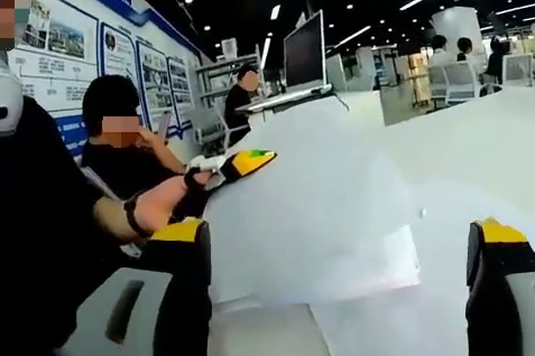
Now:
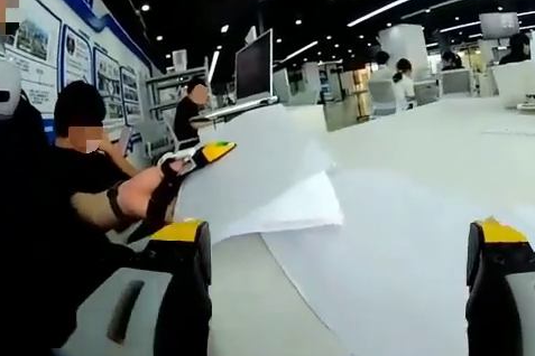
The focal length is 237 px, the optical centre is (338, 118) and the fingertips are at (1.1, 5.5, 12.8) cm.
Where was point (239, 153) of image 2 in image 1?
[279, 165]
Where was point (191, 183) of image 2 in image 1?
[219, 200]
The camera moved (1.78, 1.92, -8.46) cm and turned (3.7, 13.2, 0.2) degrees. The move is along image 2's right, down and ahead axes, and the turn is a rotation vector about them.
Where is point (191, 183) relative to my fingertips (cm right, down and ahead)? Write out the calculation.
Match in image 1: (219, 200)
Lens distortion: too large to triangulate
Estimated depth: about 27.7 cm
Right of the camera: about -20.6 cm
Down from the camera: about 9.0 cm
Offset = (right, down, depth) - fingertips = (-20.6, 9.0, 27.7) - (1.1, 5.5, 12.8) = (-21.7, 3.5, 14.9) cm
Between the fingers? no
